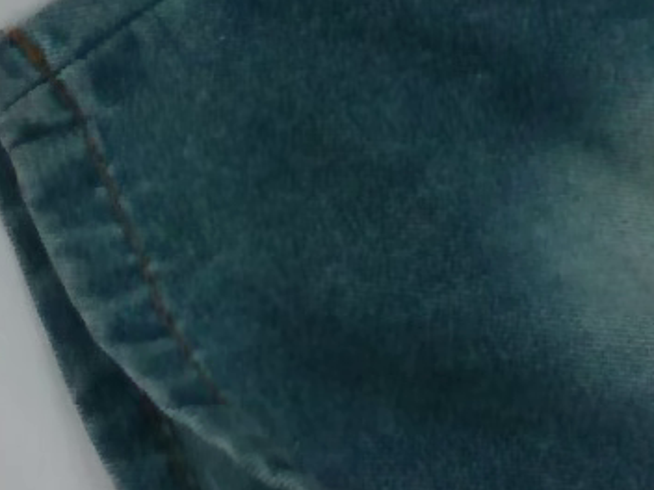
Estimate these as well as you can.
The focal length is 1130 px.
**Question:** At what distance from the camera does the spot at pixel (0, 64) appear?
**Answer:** 23.1cm.

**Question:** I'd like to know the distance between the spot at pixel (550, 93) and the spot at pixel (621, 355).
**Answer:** 5.4cm.

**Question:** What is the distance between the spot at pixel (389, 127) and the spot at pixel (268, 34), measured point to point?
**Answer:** 3.2cm.

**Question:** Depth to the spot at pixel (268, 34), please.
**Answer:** 23.5cm.

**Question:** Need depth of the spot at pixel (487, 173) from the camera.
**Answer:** 23.3cm.

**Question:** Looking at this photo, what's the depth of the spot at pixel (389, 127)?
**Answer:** 23.4cm.

